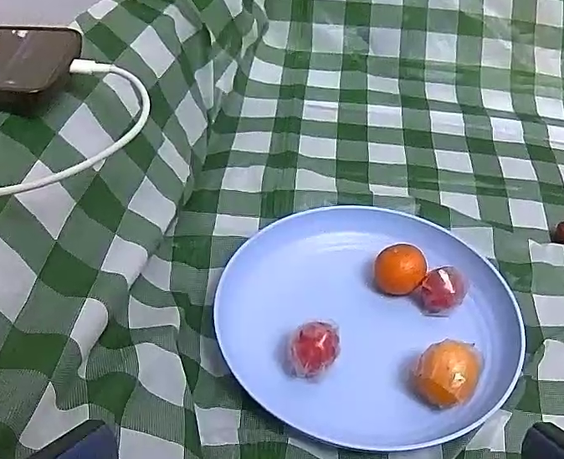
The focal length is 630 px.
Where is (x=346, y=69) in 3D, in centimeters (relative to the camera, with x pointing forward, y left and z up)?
(64.2, -6.6, 16.9)

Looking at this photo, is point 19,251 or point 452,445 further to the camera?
point 452,445

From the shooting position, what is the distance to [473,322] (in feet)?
1.314

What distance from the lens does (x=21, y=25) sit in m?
0.382

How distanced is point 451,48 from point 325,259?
330 mm

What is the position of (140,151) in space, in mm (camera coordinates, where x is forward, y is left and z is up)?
(388, 90, 50)

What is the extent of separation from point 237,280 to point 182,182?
0.258 feet

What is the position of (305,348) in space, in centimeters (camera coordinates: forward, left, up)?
(35.9, -1.3, -6.9)

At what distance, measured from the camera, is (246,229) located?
468 mm

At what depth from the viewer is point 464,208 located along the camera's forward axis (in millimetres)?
505

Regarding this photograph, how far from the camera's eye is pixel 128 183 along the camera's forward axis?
1.204 feet

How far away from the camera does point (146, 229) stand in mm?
360

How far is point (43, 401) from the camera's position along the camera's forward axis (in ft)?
0.759

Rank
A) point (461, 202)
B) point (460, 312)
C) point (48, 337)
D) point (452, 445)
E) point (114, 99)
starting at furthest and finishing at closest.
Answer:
point (461, 202) > point (460, 312) > point (114, 99) > point (452, 445) > point (48, 337)

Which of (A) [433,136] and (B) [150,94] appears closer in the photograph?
(B) [150,94]

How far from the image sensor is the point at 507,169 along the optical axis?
542 mm

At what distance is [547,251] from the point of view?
1.501 ft

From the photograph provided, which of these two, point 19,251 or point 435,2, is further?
point 435,2

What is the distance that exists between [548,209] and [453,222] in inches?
4.10

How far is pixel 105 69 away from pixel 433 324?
26.1 cm

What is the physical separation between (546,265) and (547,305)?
0.040 meters

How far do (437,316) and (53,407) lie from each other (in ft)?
0.863

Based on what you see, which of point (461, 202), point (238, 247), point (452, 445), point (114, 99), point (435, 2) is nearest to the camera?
point (452, 445)
